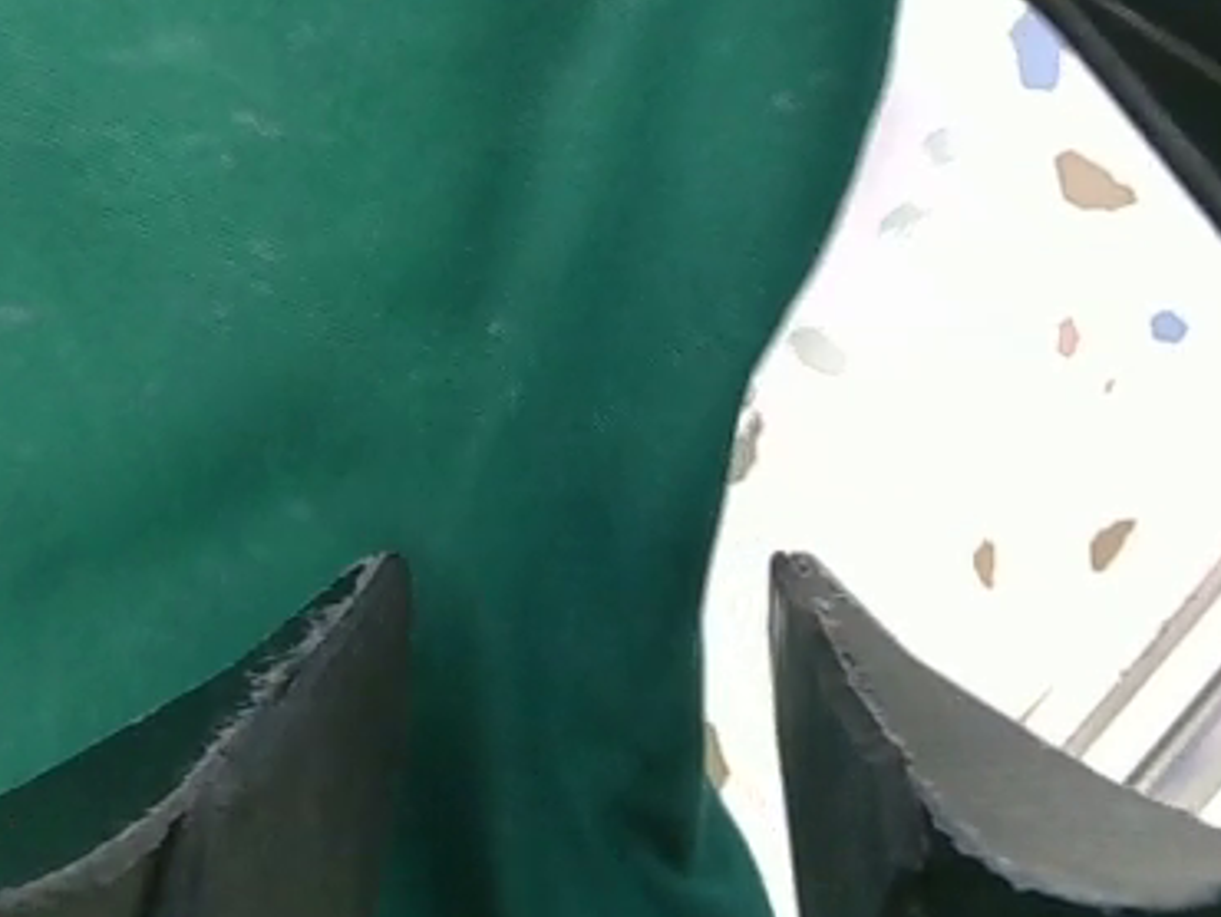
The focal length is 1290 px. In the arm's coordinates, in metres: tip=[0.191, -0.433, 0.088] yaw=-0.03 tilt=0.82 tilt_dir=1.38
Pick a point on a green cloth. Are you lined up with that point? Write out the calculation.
Green cloth: at (235, 47)
Going straight down, the gripper lands at: (561, 529)
Gap right in the image ≈ -0.042 m
Gap up in the image ≈ 0.062 m
Image right, in the arm's axes = (cos(yaw), sin(yaw)) = (cos(-0.03), sin(-0.03)) = (1.000, -0.030)
Image up, in the arm's axes = (-sin(yaw), cos(yaw)) = (0.030, 1.000)
Move = gap right × image right + gap up × image up = -0.042 × (1.000, -0.030) + 0.062 × (0.030, 1.000) = (-0.040, 0.063) m
Target = tip + move = (0.191, -0.433) + (-0.040, 0.063) = (0.151, -0.370) m
Length of the move = √((-0.040)² + 0.063²) = 0.075 m
Lined up (within 0.02 m)? 0.075 ≥ 0.02, so no
